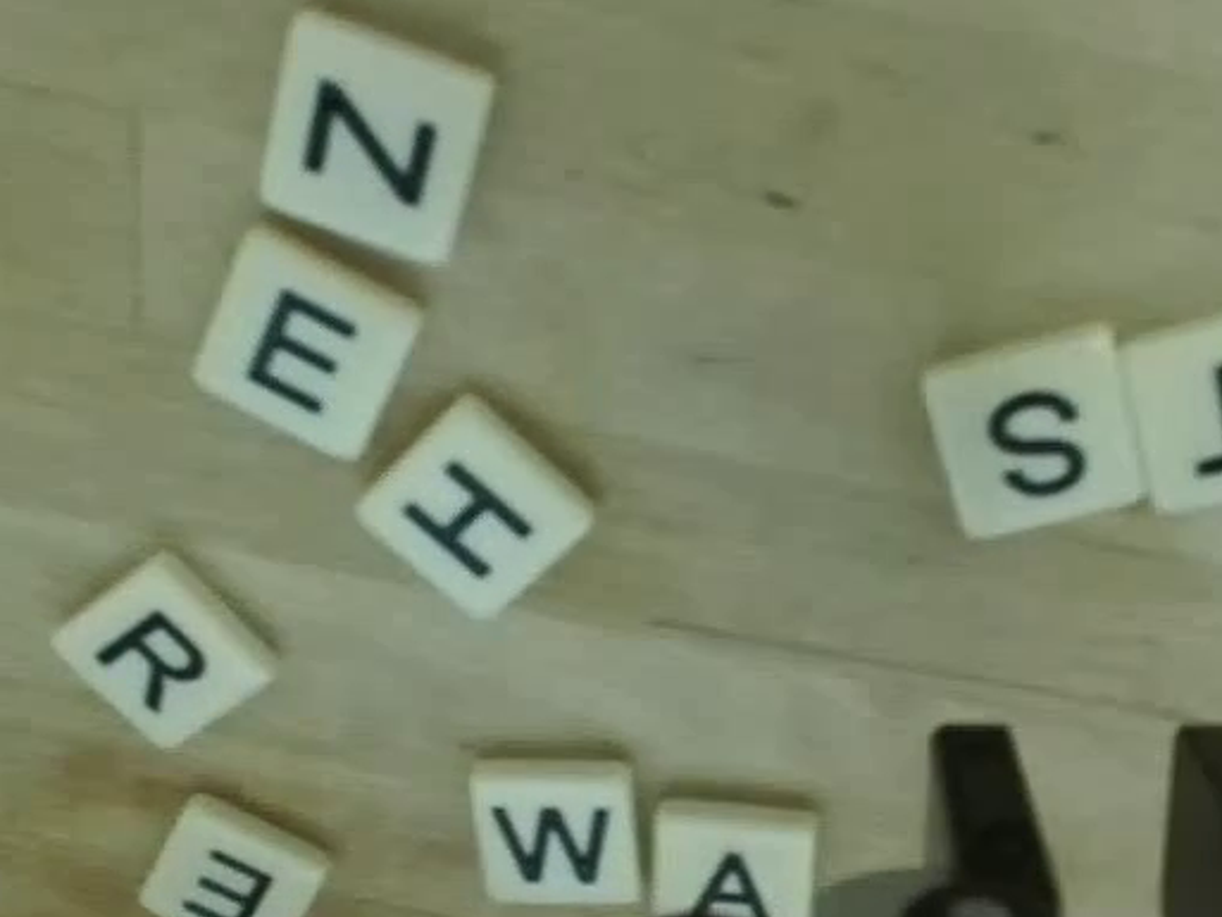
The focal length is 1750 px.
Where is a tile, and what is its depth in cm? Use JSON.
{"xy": [734, 849], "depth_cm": 20.3}
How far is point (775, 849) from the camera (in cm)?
20.3
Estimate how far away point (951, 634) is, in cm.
19.0
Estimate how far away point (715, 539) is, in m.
0.186
